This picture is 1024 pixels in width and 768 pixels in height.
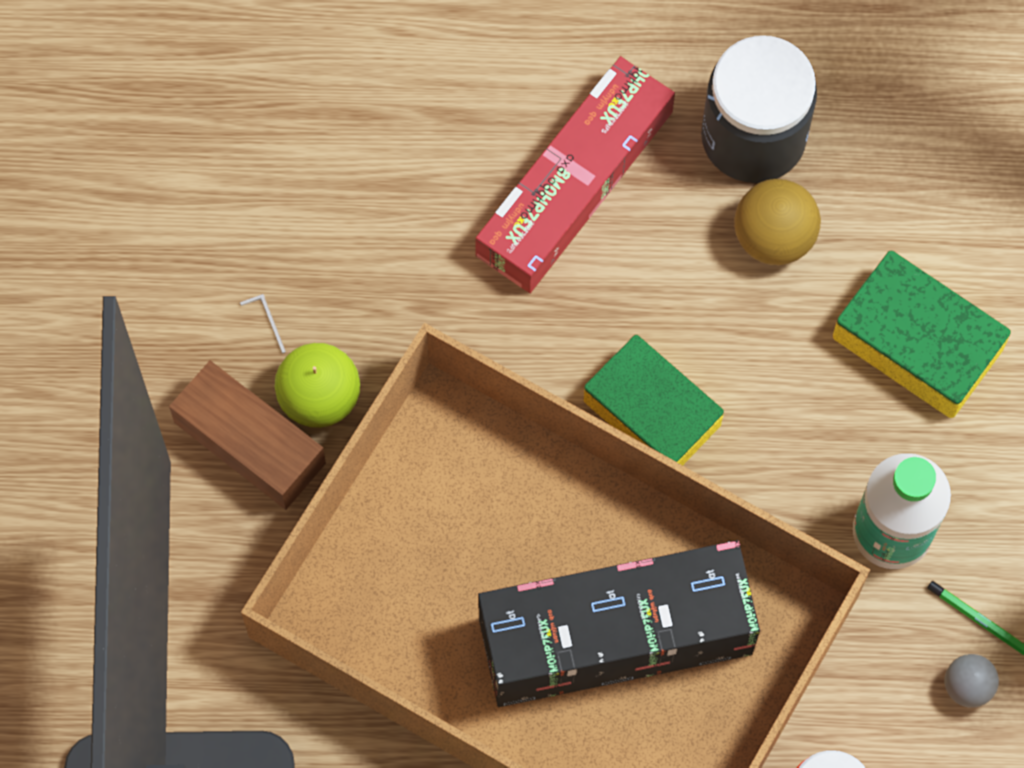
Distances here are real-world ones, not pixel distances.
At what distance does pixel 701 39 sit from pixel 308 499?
492 mm

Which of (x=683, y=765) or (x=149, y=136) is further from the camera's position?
(x=149, y=136)

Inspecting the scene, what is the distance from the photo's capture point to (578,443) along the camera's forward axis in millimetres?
2394

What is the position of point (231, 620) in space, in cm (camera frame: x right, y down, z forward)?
(-21.1, 17.8, 235.9)

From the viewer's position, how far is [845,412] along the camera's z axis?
241.4cm

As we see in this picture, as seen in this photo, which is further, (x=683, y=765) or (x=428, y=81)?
(x=428, y=81)

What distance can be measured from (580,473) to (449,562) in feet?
0.400

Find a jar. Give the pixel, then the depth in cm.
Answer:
(758, 109), 237.9 cm

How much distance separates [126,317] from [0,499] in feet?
0.567

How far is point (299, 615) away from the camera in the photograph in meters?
2.357

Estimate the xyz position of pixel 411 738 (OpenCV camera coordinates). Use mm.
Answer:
(-75, 263, 2330)

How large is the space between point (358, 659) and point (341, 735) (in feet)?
0.192

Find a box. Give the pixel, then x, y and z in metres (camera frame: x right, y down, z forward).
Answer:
(618, 623), at (0.077, 0.174, 2.279)

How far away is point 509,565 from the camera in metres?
2.370

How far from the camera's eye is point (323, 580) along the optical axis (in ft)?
7.763

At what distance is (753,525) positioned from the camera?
7.665ft

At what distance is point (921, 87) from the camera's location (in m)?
2.502

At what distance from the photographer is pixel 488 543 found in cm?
237.6
